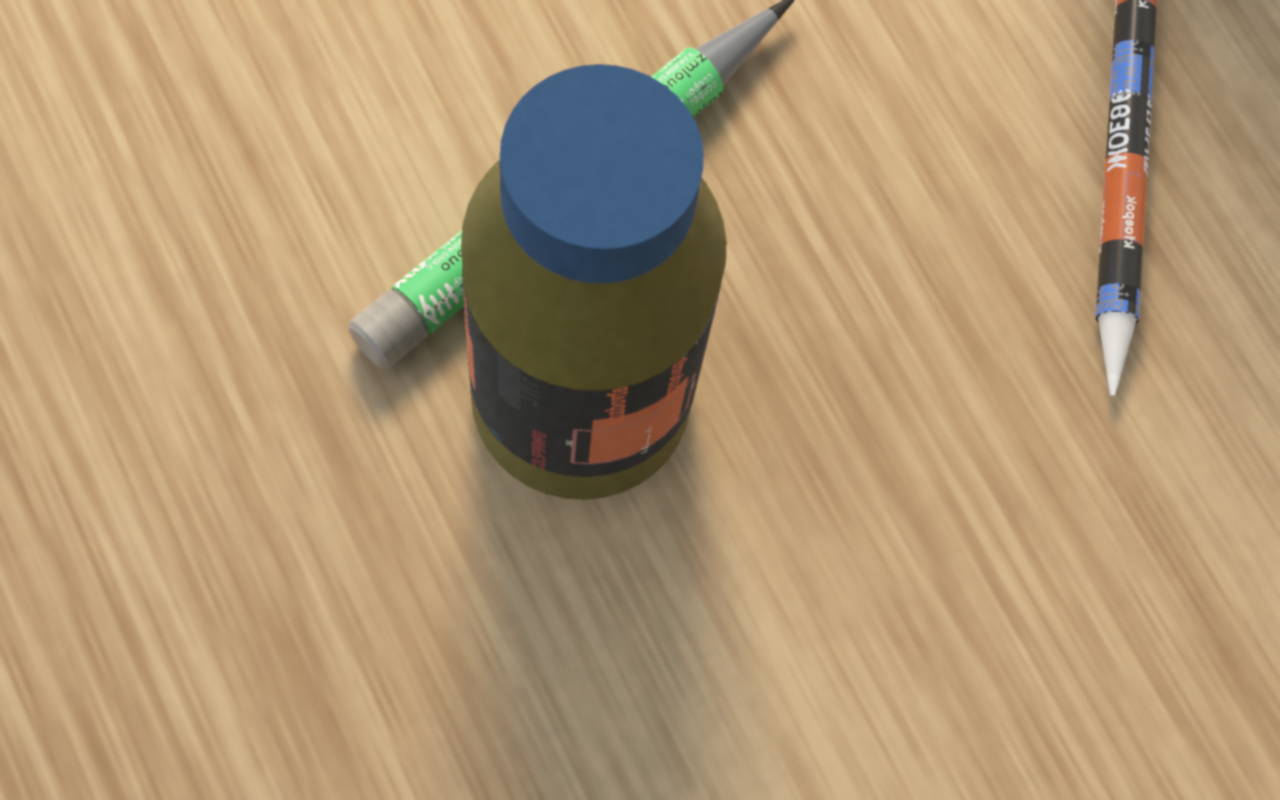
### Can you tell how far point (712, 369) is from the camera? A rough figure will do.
16 inches

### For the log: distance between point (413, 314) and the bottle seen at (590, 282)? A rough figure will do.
4 inches

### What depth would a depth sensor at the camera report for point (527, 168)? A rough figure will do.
12 inches

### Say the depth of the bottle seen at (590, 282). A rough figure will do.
12 inches

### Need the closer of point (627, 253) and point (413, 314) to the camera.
point (627, 253)

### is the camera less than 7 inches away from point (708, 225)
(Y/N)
N

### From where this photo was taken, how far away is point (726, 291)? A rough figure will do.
16 inches

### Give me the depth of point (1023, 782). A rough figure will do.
15 inches

